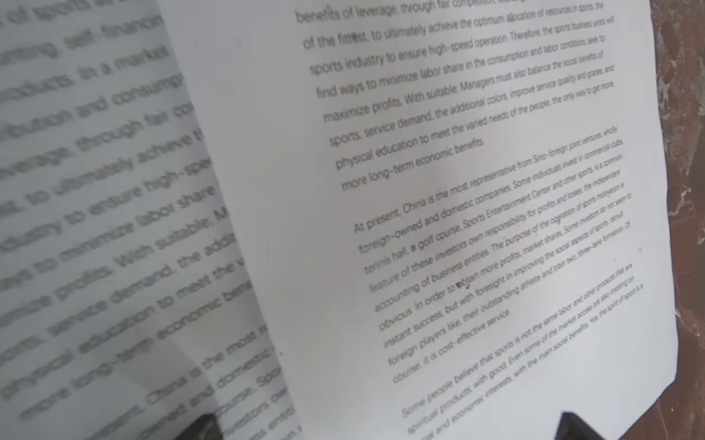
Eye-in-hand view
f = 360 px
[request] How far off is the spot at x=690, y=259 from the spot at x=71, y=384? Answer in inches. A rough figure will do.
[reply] 11 inches.
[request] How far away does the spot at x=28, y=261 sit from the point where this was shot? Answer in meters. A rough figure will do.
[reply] 0.09 meters.
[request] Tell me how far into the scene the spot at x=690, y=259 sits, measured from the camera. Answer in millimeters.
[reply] 197 millimeters.
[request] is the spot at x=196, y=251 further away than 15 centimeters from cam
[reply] No.
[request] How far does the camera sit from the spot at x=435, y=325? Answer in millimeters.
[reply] 128 millimeters.
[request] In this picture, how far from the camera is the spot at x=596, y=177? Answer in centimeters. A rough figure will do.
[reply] 16 centimeters.
